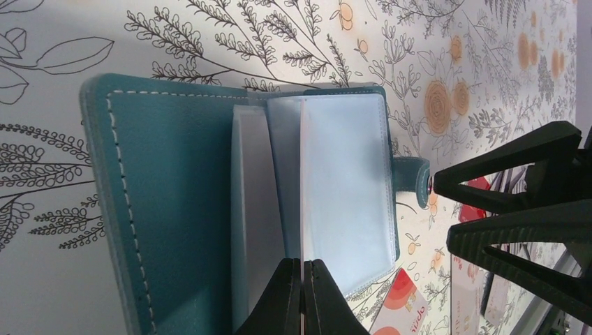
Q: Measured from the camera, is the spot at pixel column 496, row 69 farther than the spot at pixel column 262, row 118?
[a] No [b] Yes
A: b
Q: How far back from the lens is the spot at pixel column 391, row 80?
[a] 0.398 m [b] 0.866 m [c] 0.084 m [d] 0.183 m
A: d
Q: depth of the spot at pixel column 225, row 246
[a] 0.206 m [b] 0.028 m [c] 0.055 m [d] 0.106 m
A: d
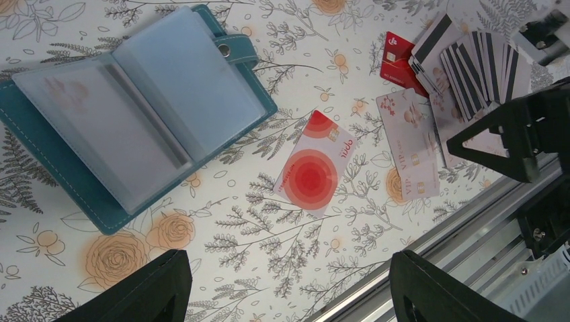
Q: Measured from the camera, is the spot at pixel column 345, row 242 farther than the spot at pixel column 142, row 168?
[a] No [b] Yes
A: b
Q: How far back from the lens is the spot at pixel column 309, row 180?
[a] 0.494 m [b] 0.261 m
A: b
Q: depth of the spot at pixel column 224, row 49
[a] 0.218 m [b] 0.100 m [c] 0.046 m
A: a
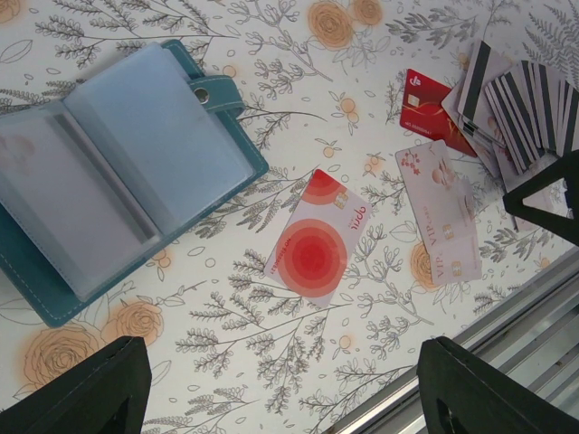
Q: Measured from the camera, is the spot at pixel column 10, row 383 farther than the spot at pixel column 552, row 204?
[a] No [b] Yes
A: a
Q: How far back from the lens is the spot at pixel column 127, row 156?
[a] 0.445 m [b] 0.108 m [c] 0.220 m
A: c
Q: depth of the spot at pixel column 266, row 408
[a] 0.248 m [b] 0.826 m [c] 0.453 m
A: a
